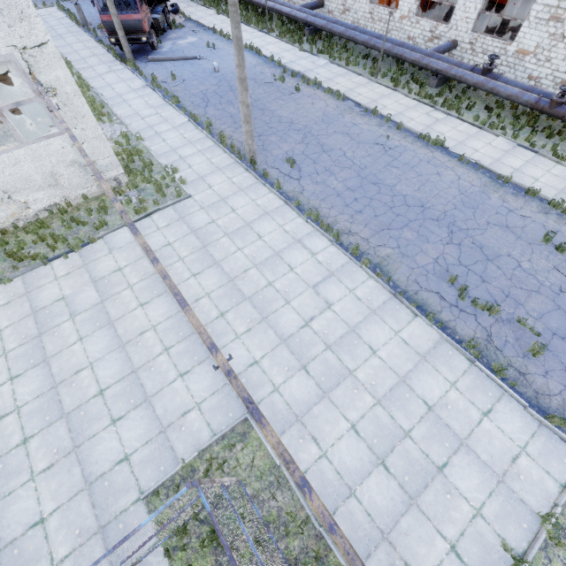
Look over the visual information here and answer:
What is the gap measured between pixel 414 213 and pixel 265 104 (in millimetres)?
11741

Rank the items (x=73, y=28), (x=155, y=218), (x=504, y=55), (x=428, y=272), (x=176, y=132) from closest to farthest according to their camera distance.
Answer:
1. (x=428, y=272)
2. (x=155, y=218)
3. (x=176, y=132)
4. (x=504, y=55)
5. (x=73, y=28)

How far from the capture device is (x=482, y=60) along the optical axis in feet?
62.4

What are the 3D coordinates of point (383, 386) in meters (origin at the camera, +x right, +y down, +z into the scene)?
(2.85, 2.95, 8.05)

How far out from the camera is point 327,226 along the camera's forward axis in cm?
1123

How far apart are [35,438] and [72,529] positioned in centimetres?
253

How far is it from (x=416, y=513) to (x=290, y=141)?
616 inches

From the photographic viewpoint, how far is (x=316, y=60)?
826 inches

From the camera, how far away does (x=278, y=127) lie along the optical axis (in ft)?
52.1

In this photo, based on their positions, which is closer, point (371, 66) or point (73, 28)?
point (371, 66)

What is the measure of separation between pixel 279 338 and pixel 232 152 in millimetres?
10515

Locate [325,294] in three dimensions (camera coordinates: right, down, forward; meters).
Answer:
(1.47, 0.38, 9.72)

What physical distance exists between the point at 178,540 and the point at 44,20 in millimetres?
43103

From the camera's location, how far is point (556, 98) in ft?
46.3

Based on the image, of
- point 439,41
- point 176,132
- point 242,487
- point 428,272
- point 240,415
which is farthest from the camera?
point 439,41

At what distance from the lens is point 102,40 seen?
23.3 metres

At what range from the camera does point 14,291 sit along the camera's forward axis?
1005cm

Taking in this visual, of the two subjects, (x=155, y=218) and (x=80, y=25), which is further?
(x=80, y=25)

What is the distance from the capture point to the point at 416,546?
618cm

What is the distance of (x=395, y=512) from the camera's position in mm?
6504

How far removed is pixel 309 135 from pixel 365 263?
9032mm

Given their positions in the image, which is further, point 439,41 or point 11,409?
point 439,41

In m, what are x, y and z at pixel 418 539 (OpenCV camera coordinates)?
(2.99, 5.66, 6.24)
